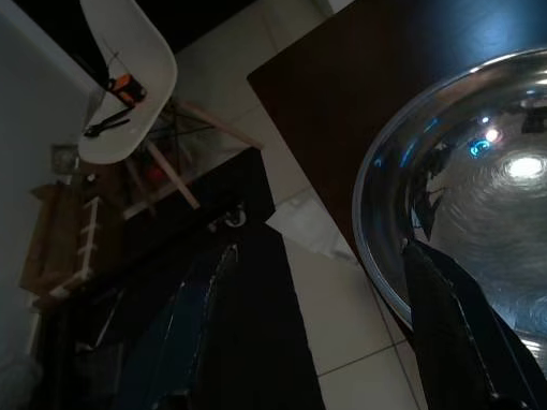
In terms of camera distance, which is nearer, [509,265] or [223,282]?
[223,282]

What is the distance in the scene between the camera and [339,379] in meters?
0.899

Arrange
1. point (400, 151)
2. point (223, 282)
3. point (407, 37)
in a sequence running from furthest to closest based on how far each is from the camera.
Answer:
1. point (407, 37)
2. point (400, 151)
3. point (223, 282)

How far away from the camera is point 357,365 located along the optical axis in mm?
896

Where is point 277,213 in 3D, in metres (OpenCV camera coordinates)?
(0.010, 0.023, 1.205)

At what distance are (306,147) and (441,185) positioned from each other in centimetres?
13.0

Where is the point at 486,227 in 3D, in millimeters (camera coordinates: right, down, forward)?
(114, 12, 232)

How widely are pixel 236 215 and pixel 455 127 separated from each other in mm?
1000

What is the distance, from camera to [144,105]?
1.217m

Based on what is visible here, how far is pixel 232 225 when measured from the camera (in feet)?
4.090

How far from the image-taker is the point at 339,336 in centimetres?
94.1

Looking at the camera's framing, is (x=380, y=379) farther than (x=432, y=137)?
Yes

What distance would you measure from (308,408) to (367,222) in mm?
767

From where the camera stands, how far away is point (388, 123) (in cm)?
26.1

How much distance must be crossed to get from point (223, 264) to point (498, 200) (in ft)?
0.627

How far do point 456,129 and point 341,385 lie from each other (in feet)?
2.480

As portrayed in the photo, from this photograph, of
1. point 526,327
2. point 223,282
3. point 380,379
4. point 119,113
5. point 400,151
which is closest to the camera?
point 223,282

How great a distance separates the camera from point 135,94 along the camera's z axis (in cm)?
124.1

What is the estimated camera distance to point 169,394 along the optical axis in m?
0.066

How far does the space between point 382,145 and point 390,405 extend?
728 mm

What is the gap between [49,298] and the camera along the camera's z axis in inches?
51.38

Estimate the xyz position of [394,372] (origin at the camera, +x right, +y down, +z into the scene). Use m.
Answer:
(0.238, 0.332, 0.862)

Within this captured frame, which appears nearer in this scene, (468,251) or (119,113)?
(468,251)
